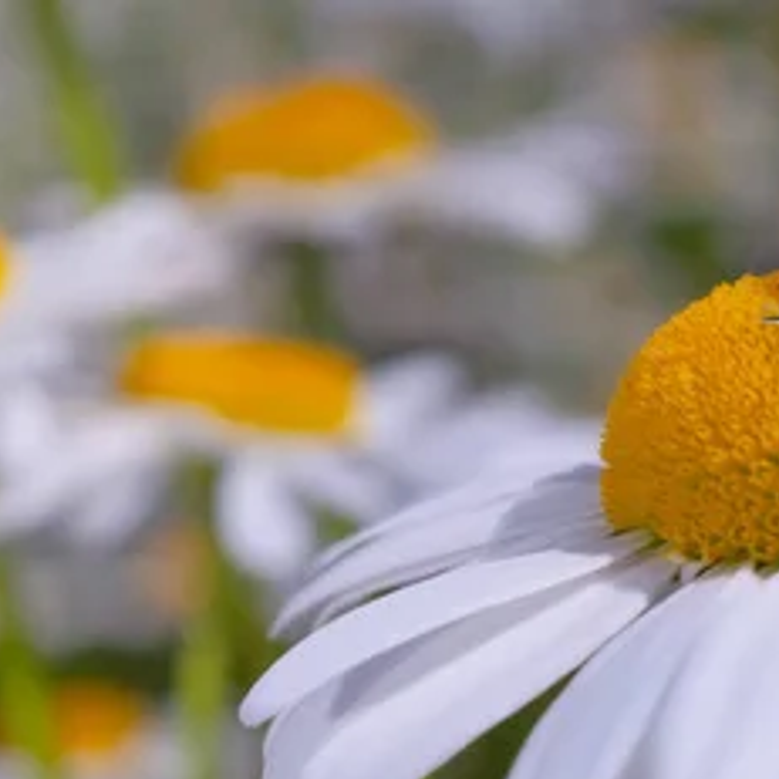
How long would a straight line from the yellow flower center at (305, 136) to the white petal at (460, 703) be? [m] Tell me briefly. ~0.116 m
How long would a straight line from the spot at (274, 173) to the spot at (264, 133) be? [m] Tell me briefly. ~0.003 m
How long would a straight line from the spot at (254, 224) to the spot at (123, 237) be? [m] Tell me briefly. ~0.033 m
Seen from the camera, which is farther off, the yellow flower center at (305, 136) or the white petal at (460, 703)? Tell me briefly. The yellow flower center is more distant.
